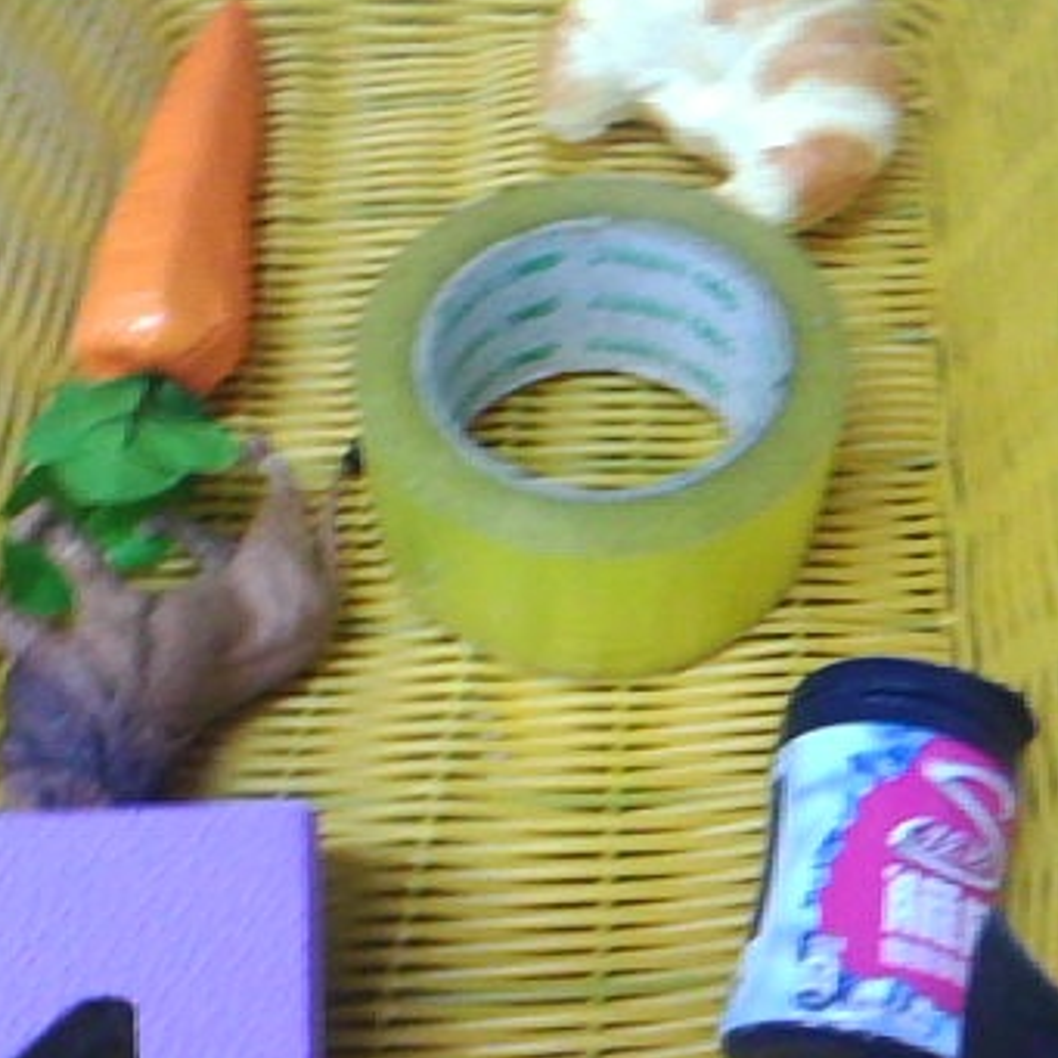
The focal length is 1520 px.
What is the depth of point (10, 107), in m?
0.39
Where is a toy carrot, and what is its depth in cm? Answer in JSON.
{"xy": [169, 302], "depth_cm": 36.6}
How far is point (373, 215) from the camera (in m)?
0.43
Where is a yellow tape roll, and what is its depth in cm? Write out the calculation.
Pixel: (650, 280)
Edges: (603, 178), (603, 677)
Size in pixels = 677 - 178 = 499 px
True size: about 12.0 cm
Depth = focal length * true size / size in pixels = 1520 * 12.0 / 499 = 36.6 cm
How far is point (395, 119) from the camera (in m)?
0.45
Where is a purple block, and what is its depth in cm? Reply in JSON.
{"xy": [181, 913], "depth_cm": 24.5}
